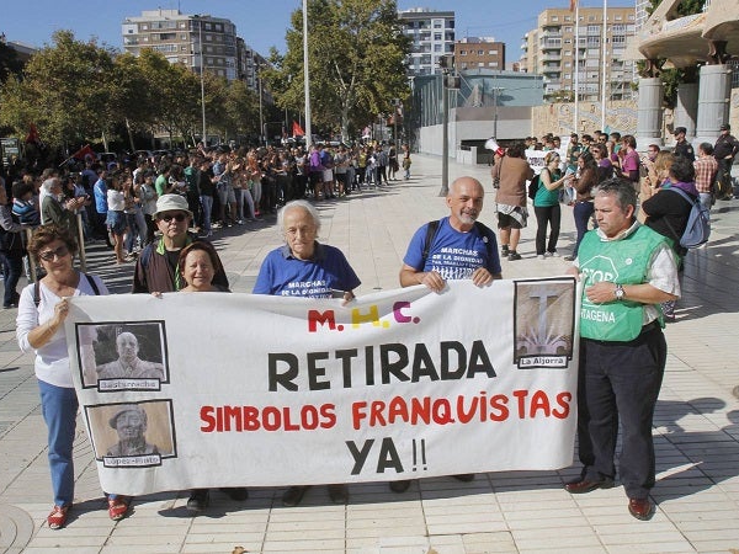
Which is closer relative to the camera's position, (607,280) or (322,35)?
(607,280)

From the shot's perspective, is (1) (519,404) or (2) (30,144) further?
(2) (30,144)

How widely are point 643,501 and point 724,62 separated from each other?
57.7 ft

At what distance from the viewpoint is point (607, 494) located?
4.30m

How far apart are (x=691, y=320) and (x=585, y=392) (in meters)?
4.67

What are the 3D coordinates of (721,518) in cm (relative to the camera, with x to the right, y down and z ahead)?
(193, 133, 399)

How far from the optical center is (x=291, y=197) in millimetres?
22626

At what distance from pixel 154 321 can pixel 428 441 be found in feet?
5.49

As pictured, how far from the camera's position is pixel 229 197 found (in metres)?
18.0

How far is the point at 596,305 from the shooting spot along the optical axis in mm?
4004

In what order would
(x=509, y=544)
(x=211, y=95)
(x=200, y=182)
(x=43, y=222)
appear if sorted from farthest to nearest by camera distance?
(x=211, y=95) → (x=200, y=182) → (x=43, y=222) → (x=509, y=544)

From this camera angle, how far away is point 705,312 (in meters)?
8.52

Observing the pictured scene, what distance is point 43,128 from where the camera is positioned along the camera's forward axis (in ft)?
103

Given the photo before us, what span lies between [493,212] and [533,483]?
1476cm

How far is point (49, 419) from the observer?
4.01 m

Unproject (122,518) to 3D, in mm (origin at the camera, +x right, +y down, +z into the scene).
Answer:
(-1422, 1394, 4156)

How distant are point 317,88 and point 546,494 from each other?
54.6m

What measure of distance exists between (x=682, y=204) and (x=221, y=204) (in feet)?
40.6

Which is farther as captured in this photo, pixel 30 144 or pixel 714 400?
pixel 30 144

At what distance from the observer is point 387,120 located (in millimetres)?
70698

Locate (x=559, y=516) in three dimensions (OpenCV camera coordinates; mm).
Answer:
(1066, 1342, 4057)

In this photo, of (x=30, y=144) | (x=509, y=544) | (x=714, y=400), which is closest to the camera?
(x=509, y=544)

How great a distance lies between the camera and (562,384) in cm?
416
